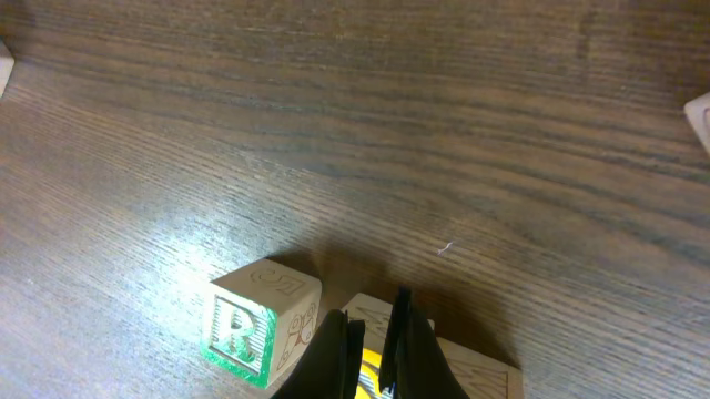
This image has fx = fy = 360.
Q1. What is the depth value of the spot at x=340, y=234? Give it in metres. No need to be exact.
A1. Estimated at 0.14 m.

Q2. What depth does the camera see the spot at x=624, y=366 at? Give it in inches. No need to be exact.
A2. 4 in, roughly.

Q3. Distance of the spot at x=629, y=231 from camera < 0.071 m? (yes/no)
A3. no

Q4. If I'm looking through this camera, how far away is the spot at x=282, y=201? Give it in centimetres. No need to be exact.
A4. 14 cm, roughly.

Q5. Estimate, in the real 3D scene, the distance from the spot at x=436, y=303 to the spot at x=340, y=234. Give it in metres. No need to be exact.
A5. My estimate is 0.04 m.

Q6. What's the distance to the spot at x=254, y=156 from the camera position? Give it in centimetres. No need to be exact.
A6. Somewhere near 15 cm.

